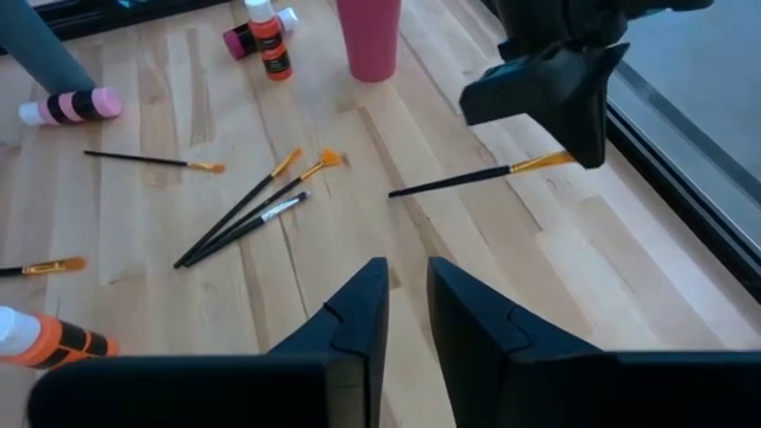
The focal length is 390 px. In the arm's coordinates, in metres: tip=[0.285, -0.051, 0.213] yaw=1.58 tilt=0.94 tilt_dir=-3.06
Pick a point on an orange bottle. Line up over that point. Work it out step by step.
Orange bottle: at (265, 27)
Where the gripper would land: (419, 394)
Offset right in the image ≈ -0.153 m
Offset up in the image ≈ 0.363 m
Image right, in the arm's axes = (cos(yaw), sin(yaw)) = (cos(1.58), sin(1.58)) = (-0.009, 1.000)
Image up, in the arm's axes = (-sin(yaw), cos(yaw)) = (-1.000, -0.009)
Move = offset right × image right + offset up × image up = -0.153 × (-0.009, 1.000) + 0.363 × (-1.000, -0.009) = (-0.362, -0.156) m
Target = tip + move = (0.285, -0.051) + (-0.362, -0.156) = (-0.077, -0.207) m
Length of the move = √((-0.362)² + (-0.156)²) = 0.394 m
Lined up before the move (within 0.02 m)? 0.394 ≥ 0.02, so no
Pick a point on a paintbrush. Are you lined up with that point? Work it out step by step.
Paintbrush: at (199, 165)
Where the gripper would land: (419, 394)
Offset right in the image ≈ -0.228 m
Offset up in the image ≈ 0.226 m
Image right, in the arm's axes = (cos(yaw), sin(yaw)) = (cos(1.58), sin(1.58)) = (-0.009, 1.000)
Image up, in the arm's axes = (-sin(yaw), cos(yaw)) = (-1.000, -0.009)
Move = offset right × image right + offset up × image up = -0.228 × (-0.009, 1.000) + 0.226 × (-1.000, -0.009) = (-0.224, -0.230) m
Target = tip + move = (0.285, -0.051) + (-0.224, -0.230) = (0.061, -0.281) m
Length of the move = √((-0.224)² + (-0.230)²) = 0.321 m
Lined up (within 0.02 m)? 0.321 ≥ 0.02, so no
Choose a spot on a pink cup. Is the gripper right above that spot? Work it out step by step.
Pink cup: at (369, 55)
Where the gripper would land: (419, 394)
Offset right in the image ≈ -0.040 m
Offset up in the image ≈ 0.354 m
Image right, in the arm's axes = (cos(yaw), sin(yaw)) = (cos(1.58), sin(1.58)) = (-0.009, 1.000)
Image up, in the arm's axes = (-sin(yaw), cos(yaw)) = (-1.000, -0.009)
Move = offset right × image right + offset up × image up = -0.040 × (-0.009, 1.000) + 0.354 × (-1.000, -0.009) = (-0.354, -0.043) m
Target = tip + move = (0.285, -0.051) + (-0.354, -0.043) = (-0.069, -0.094) m
Length of the move = √((-0.354)² + (-0.043)²) = 0.357 m
Lined up (within 0.02 m)? 0.357 ≥ 0.02, so no
